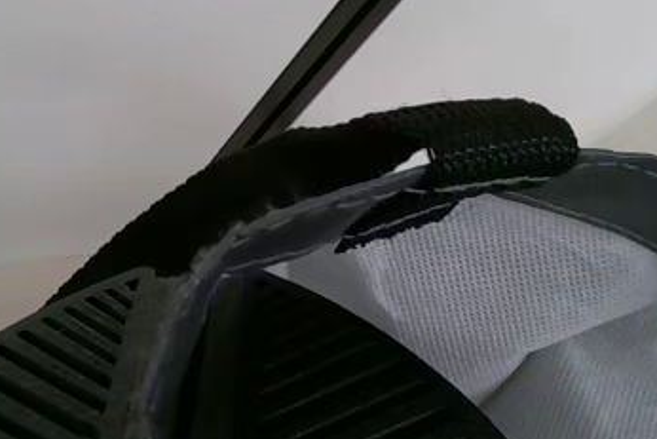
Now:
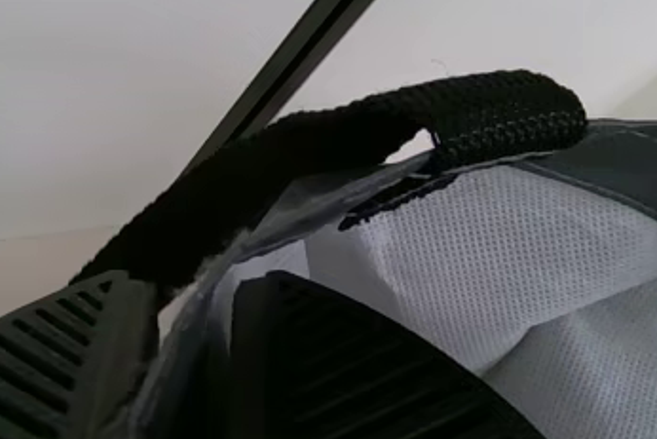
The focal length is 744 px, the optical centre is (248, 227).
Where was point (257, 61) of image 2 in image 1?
[261, 83]
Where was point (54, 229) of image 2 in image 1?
[53, 249]
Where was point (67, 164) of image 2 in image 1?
[68, 185]
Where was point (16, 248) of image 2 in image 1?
[14, 268]
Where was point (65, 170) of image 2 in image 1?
[66, 190]
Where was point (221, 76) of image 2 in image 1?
[224, 98]
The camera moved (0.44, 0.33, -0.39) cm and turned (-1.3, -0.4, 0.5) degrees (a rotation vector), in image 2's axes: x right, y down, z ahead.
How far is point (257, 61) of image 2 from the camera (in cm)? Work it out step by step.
In image 1: (261, 83)
Lens distortion: small
Corrected for the turn = (261, 83) rotated by (1.3, 0.4, -0.5) degrees = (265, 65)
Shift in x = 265 - 257 = 8 px, too small to triangulate
Depth by eye ≈ 40.3 cm
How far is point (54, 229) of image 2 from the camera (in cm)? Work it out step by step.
In image 1: (53, 249)
Lens distortion: small
Corrected for the turn = (53, 249) rotated by (1.3, 0.4, -0.5) degrees = (59, 234)
Shift in x = 59 - 54 = 5 px, too small to triangulate
Depth by eye ≈ 46.2 cm
